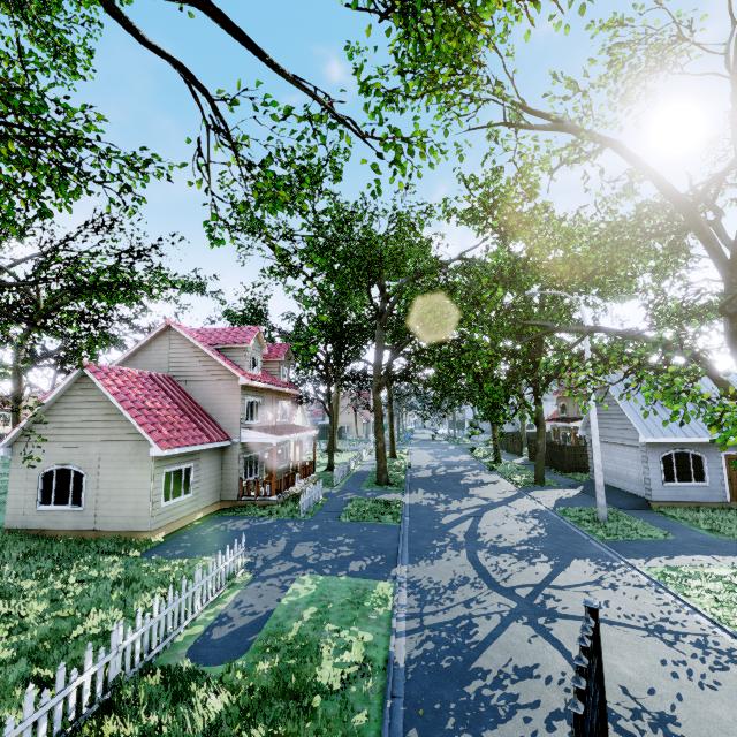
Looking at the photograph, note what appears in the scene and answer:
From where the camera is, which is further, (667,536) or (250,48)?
(667,536)

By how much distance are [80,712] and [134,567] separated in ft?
17.9

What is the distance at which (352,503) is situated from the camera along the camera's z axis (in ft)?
61.3

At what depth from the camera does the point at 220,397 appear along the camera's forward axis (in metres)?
18.9

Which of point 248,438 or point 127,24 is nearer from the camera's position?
point 127,24

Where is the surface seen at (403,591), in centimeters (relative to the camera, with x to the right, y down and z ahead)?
(94, 597, 987)

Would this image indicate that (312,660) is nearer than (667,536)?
Yes

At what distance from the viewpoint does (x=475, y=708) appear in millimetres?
5871

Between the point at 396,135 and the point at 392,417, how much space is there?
35.0 m

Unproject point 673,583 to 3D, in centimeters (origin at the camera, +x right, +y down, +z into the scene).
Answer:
(830, 585, 1004)

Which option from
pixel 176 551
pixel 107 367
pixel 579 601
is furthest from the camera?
pixel 107 367

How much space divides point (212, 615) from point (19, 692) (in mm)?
3421

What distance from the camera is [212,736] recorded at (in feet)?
17.2

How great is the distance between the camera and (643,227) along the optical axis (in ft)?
36.0

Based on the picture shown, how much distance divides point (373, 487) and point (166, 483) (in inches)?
497

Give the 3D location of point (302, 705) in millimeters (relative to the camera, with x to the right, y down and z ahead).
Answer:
(-1074, 5463, 5977)

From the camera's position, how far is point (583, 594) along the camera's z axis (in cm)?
948

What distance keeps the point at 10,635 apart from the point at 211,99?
1075 centimetres

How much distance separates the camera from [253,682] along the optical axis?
6.44 meters

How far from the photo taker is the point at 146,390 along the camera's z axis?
15945mm

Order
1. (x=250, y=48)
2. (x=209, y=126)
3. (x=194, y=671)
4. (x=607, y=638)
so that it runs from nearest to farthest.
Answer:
(x=250, y=48)
(x=209, y=126)
(x=194, y=671)
(x=607, y=638)

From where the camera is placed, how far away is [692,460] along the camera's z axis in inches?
676

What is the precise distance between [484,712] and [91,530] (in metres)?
14.4
